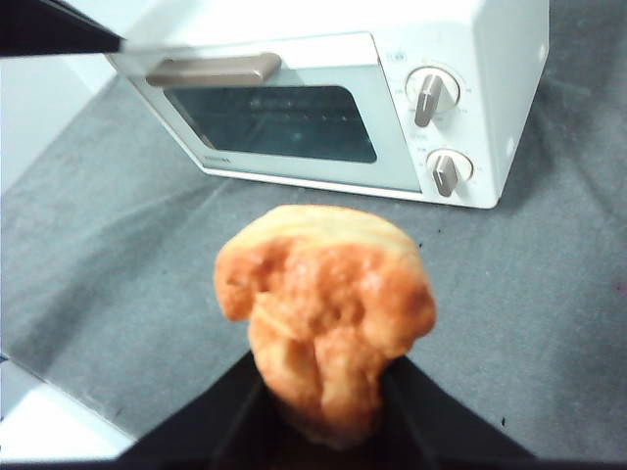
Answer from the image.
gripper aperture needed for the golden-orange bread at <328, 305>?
Maybe 3.9 cm.
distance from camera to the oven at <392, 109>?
Maybe 32.9 cm.
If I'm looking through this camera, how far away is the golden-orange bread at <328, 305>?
Somewhere near 8.3 cm.
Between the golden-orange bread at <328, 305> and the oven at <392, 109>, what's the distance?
It comes to 27.3 cm.
